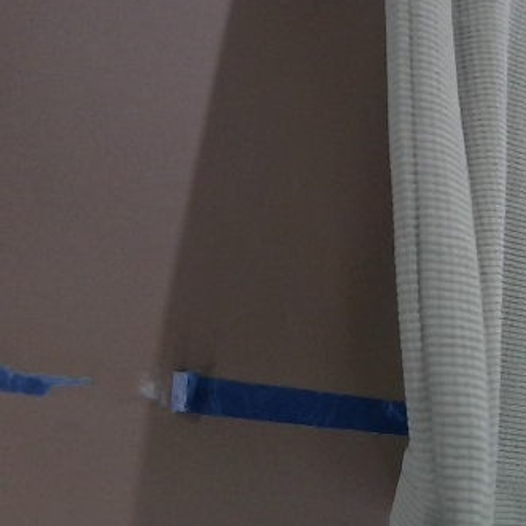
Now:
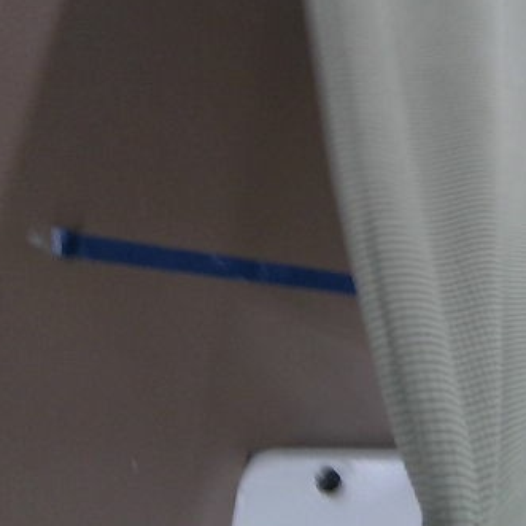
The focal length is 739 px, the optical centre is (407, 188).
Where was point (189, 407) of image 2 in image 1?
out of view
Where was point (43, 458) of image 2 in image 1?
out of view
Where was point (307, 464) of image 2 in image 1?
out of view
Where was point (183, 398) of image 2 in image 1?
out of view
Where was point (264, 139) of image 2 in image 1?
hidden
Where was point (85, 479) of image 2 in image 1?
out of view
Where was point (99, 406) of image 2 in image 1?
out of view
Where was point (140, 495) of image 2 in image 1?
out of view
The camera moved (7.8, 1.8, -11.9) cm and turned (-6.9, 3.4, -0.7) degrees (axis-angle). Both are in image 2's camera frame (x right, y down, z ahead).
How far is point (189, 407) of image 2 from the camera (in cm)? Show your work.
Match in image 1: out of view, so can't triangulate
Depth ≈ 35.2 cm
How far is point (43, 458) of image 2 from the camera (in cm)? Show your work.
Match in image 1: out of view, so can't triangulate
Depth ≈ 32.5 cm
